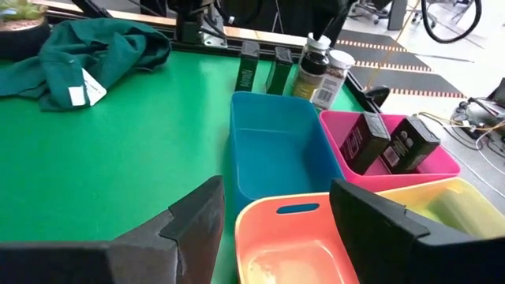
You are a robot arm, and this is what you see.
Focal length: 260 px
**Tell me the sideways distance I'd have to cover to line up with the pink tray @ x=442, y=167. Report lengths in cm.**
Right 26.5 centimeters

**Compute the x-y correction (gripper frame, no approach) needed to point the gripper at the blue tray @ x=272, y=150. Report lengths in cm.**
Right 1.4 centimeters, then down 9.5 centimeters

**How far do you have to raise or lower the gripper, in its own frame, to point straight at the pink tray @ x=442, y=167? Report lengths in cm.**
Down 11.1 centimeters

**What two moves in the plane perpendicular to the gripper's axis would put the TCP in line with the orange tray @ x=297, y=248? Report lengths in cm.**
Right 3.6 centimeters, then down 16.1 centimeters

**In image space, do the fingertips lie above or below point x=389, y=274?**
Above

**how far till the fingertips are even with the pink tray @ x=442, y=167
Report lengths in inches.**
9.7 inches

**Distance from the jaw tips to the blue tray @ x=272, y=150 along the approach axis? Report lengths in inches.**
10.9 inches

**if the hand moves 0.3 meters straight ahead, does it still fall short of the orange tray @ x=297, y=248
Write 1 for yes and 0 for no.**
0

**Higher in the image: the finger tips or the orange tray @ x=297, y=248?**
The finger tips

